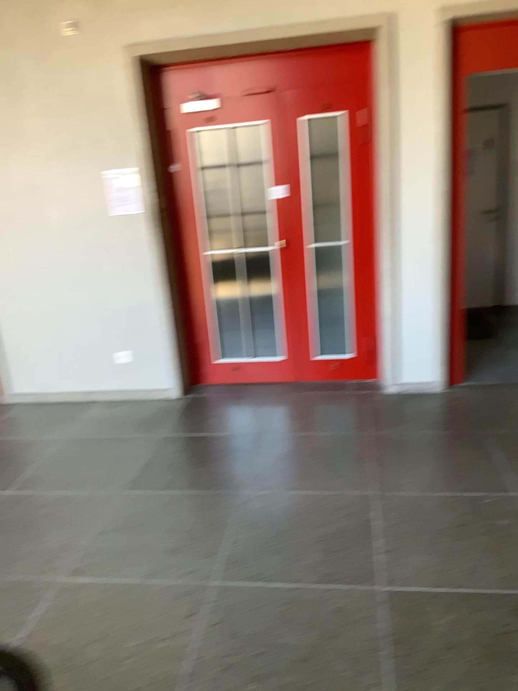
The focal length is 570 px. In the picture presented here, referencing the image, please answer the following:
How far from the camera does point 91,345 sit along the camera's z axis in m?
4.39

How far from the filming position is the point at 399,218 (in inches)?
150

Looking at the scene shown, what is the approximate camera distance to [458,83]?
145 inches

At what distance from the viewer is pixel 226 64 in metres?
3.89

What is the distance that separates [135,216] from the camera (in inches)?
159

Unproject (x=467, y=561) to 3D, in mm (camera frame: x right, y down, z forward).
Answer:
(866, 926, 2371)

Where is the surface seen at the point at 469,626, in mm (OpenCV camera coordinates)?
(757, 1031, 2047)

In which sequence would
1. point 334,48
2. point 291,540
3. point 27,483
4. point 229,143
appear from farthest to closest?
point 229,143, point 334,48, point 27,483, point 291,540

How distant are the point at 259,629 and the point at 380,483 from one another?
1.15 m

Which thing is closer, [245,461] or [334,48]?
[245,461]

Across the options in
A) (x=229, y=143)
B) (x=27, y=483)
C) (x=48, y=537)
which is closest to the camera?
(x=48, y=537)

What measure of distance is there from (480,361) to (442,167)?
1.76m

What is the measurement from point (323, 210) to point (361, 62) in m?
0.99

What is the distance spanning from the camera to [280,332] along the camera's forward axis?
442 cm

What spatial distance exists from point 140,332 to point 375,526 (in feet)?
7.81

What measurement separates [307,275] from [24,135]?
2.23 m

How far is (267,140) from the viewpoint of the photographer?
4.03m

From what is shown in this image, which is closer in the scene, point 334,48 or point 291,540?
point 291,540

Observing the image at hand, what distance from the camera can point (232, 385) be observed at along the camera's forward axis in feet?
15.1

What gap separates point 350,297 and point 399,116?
4.17ft

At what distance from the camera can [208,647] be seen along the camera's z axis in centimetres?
204

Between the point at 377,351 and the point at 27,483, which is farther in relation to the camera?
the point at 377,351

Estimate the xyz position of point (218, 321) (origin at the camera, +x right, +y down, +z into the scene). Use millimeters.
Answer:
(-307, -130, 4469)
